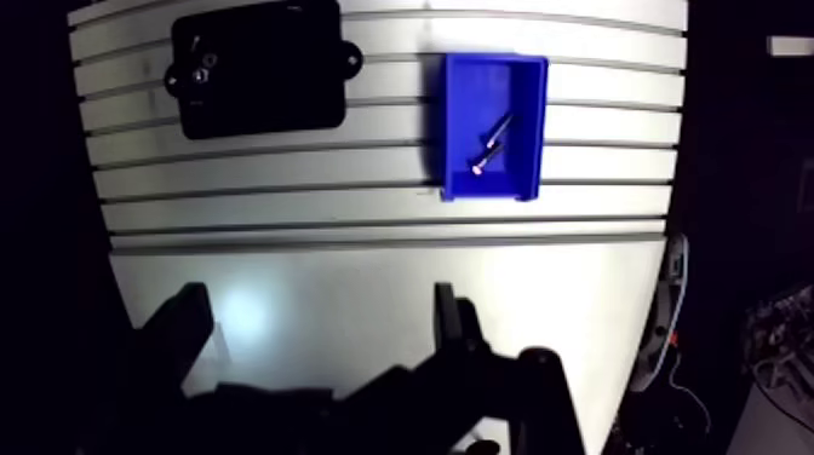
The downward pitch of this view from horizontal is 68 deg.
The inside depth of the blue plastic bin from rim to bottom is 7.3 centimeters.
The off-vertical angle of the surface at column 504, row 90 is 88 deg.
